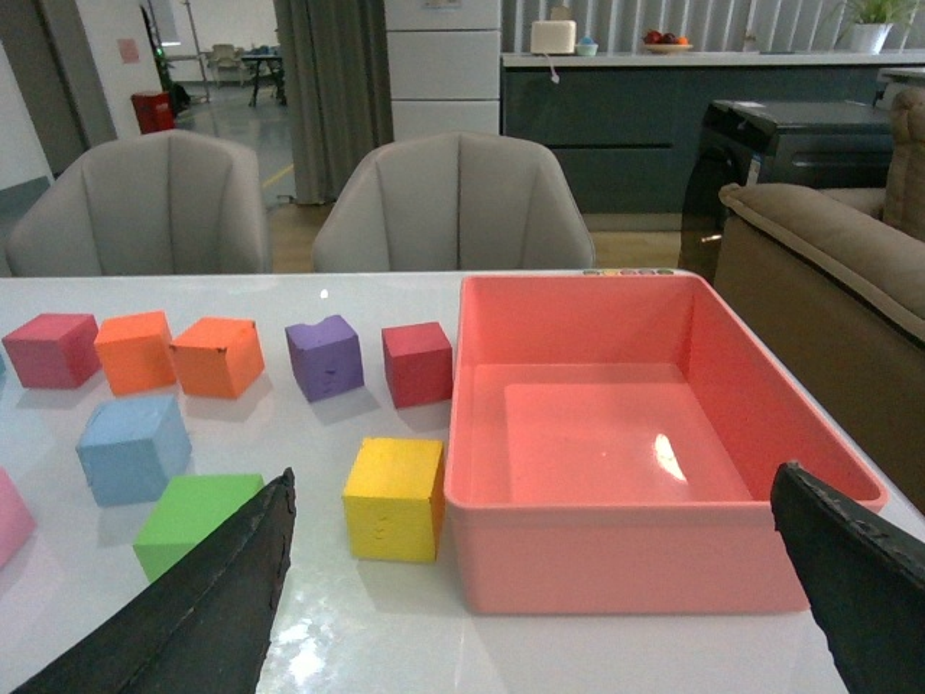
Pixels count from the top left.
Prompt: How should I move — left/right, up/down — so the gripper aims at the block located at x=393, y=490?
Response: Left: 5.5 cm, then down: 20.0 cm

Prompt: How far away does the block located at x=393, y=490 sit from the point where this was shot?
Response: Roughly 38.1 cm

